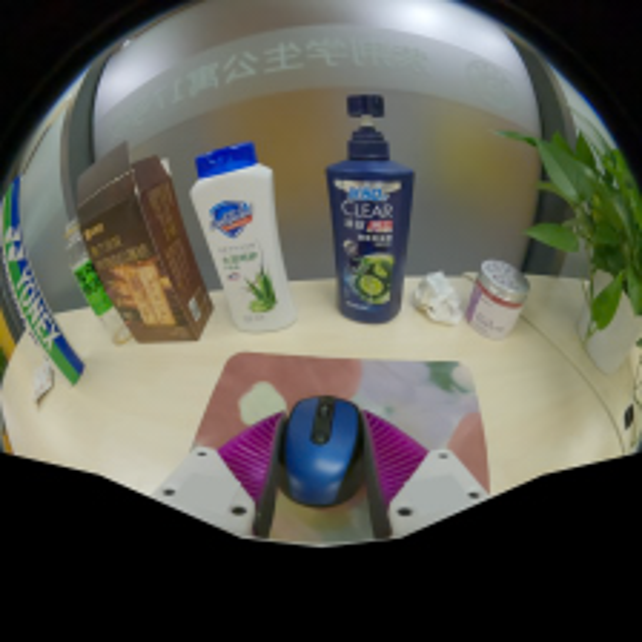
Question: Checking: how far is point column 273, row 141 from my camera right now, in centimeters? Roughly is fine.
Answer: 31 cm

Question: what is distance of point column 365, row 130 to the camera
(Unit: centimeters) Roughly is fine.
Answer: 16 cm

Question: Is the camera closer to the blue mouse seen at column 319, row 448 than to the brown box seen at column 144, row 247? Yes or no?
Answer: yes

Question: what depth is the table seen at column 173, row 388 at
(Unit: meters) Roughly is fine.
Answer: 0.23 m

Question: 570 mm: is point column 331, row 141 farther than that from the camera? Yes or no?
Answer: no

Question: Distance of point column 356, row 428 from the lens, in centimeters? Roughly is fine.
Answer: 13 cm

